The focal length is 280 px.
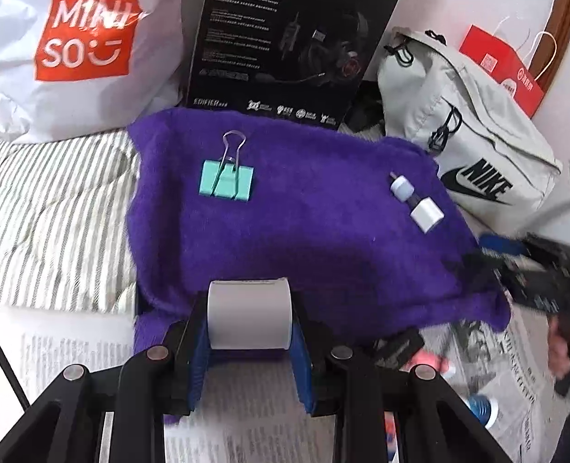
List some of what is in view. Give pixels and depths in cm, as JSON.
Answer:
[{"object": "white paper roll", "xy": [248, 314], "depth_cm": 10.1}, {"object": "grey Nike bag", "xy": [472, 148], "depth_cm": 30.8}, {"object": "black headset box", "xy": [293, 29], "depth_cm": 24.5}, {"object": "mint binder clip", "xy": [227, 180], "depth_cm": 22.2}, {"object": "white Miniso bag", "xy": [78, 42], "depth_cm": 13.2}, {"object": "white charger cube", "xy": [426, 215], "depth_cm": 28.3}]

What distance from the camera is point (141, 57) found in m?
0.18

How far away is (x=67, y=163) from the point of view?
0.648 feet

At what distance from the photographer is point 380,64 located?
35.5cm

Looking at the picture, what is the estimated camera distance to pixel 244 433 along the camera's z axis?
13.1 centimetres

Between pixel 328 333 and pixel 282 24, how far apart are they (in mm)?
291

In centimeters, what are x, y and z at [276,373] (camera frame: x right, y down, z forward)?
(-0.3, 8.8, 16.0)

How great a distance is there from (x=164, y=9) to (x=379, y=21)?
23.6cm

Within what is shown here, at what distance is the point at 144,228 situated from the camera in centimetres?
15.1

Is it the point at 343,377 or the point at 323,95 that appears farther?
the point at 323,95

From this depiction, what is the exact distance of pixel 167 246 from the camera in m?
0.17

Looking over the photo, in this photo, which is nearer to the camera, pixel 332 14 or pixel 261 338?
pixel 261 338

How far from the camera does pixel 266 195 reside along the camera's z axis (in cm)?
24.4

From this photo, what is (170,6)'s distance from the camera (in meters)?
0.17

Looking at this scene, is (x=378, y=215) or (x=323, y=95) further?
(x=323, y=95)

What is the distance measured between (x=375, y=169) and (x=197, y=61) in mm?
238

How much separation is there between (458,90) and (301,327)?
365 millimetres

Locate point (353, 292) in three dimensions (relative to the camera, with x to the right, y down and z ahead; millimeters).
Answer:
(54, 47, 212)
